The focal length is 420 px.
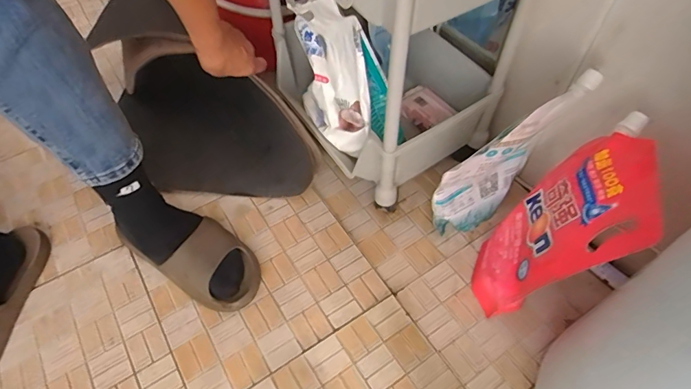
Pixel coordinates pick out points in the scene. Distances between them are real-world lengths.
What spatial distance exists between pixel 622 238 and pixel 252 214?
0.500 m

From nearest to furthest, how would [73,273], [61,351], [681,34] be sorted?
[681,34], [61,351], [73,273]

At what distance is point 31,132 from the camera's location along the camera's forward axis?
451 millimetres

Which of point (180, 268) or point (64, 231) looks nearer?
point (180, 268)

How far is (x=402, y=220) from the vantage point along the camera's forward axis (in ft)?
2.168

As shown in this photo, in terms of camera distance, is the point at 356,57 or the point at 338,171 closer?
the point at 356,57

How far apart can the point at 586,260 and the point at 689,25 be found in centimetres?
23.8

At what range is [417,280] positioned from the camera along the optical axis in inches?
23.71

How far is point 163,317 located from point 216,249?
4.82 inches

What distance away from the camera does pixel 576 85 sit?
17.87 inches

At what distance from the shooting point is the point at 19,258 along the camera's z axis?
602mm

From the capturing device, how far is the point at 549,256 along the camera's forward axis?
0.449 metres

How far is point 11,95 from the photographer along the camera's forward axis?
415 millimetres

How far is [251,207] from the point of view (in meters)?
0.684

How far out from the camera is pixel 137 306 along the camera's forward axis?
0.592 m

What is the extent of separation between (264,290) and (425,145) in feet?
1.011

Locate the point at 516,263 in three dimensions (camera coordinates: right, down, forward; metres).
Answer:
(0.208, 0.084, 0.511)

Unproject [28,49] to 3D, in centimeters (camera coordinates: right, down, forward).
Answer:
(-29.8, -13.6, 39.5)

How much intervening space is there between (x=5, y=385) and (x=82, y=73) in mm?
412

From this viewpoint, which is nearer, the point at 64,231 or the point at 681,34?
the point at 681,34

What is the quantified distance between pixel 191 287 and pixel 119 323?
4.36 inches

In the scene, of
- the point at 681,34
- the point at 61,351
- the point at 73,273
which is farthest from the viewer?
the point at 73,273

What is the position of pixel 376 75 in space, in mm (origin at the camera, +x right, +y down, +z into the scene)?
(44, -168, 592)
